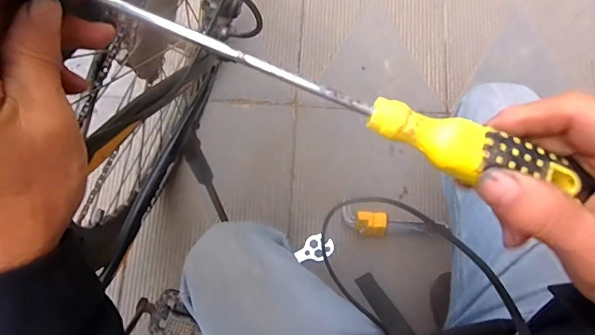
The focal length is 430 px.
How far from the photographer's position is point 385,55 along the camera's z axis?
0.872 m

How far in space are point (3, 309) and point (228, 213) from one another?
61.7 cm

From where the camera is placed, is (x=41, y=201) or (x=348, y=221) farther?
(x=348, y=221)

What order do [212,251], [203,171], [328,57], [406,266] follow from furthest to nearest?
1. [328,57]
2. [406,266]
3. [203,171]
4. [212,251]

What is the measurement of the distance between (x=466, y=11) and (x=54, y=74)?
89.4 cm

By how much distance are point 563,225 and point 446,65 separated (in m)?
0.756

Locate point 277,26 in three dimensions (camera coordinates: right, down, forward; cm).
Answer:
(-4.1, -28.7, 87.4)

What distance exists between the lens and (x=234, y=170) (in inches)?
31.43

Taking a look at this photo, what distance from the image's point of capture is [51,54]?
0.176 metres

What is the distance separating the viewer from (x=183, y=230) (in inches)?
31.22

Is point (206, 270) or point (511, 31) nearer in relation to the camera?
point (206, 270)

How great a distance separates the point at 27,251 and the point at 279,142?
0.659 m

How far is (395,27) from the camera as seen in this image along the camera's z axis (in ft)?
2.906

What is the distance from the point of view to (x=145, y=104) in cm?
37.2

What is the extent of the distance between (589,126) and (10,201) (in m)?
0.231

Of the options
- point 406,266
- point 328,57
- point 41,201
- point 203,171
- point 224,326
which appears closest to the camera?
point 41,201

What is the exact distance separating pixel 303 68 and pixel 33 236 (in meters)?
0.740

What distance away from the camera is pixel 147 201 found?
0.518 metres

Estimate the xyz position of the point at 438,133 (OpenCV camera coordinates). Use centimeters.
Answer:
(6.3, -1.5, 19.3)

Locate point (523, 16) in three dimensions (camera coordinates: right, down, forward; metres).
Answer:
(0.460, -0.307, 0.875)

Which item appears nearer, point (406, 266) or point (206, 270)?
point (206, 270)

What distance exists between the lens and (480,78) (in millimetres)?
869

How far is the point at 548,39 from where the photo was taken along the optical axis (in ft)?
2.855
